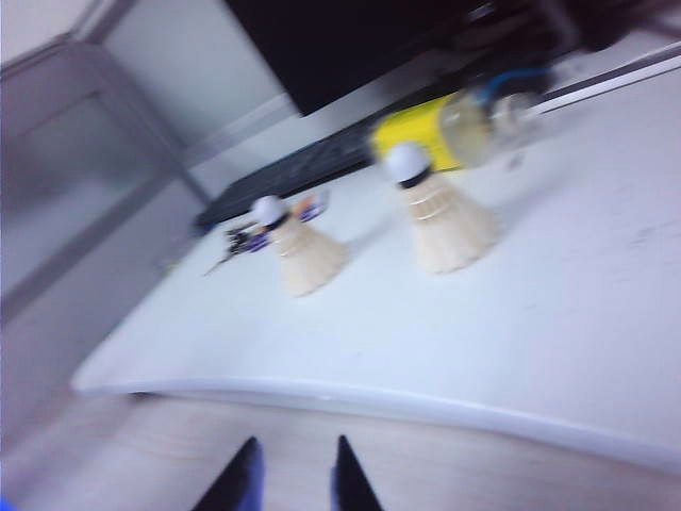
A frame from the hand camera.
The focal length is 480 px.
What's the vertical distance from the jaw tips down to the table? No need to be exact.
5 in
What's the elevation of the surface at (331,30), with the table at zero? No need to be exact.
6 in
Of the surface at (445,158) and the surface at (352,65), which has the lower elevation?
the surface at (445,158)
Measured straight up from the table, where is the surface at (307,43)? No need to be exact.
6 in
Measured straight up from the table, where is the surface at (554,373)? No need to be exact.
0 in
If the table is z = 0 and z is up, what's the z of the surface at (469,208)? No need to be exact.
1 in
